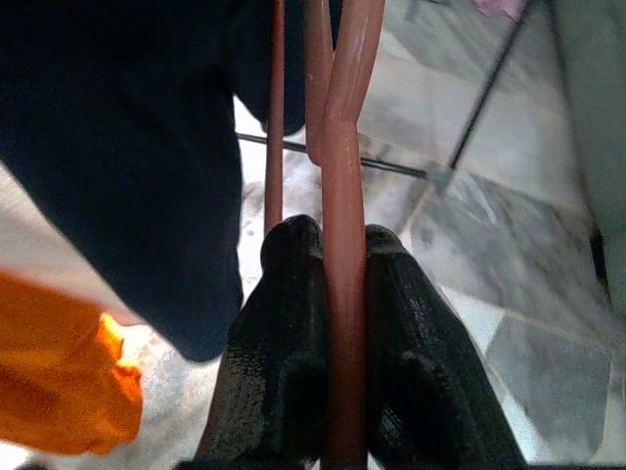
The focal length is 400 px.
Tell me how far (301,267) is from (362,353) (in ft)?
0.059

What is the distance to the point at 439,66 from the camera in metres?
1.089

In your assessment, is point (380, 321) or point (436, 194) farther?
point (436, 194)

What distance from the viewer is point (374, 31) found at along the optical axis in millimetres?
82

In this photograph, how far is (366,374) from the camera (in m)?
0.066

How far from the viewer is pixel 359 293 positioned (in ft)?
0.235

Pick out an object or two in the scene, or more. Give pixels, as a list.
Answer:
- red hanger [342,147]

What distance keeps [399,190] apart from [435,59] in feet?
1.512

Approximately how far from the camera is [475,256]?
847 millimetres

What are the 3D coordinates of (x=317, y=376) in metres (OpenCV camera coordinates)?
(0.001, 0.021, 0.058)

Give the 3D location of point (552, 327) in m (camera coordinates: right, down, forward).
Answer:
(0.485, 0.195, 0.801)

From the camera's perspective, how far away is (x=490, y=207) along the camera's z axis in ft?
2.966

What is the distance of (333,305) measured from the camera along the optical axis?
70mm

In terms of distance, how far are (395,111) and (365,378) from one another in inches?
39.67

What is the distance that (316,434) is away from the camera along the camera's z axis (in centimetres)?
6.1

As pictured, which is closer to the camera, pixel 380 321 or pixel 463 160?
pixel 380 321

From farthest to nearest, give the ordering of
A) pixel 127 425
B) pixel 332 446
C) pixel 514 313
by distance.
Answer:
pixel 514 313 > pixel 127 425 > pixel 332 446

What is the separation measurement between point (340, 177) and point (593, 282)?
3.238 feet
